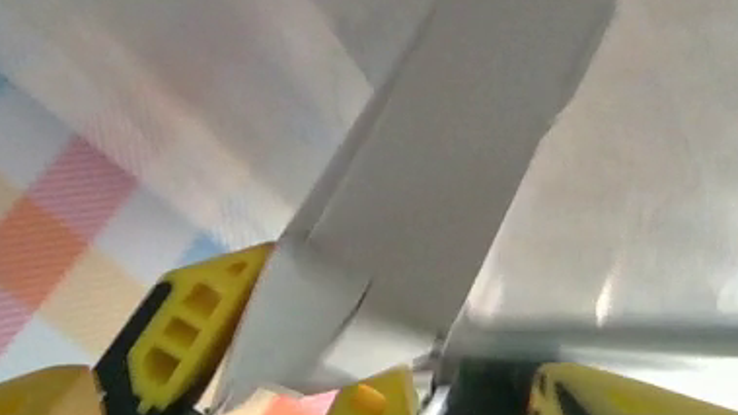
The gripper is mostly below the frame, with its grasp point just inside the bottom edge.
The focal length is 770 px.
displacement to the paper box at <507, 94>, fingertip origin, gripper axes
Right by 37 mm, then up by 13 mm, then forward by 63 mm.
